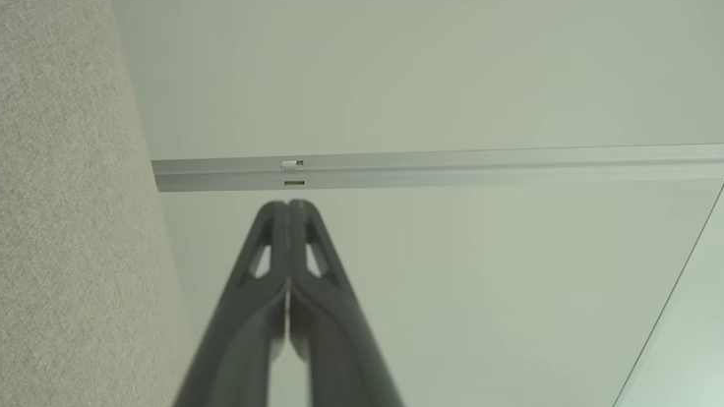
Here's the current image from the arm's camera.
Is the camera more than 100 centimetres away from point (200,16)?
nope
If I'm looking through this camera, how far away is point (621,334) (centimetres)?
100.7
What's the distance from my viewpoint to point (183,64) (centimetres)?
66.3
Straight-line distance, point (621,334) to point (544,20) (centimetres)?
65.2
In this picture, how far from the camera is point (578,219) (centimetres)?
84.5
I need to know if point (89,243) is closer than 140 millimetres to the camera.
nope
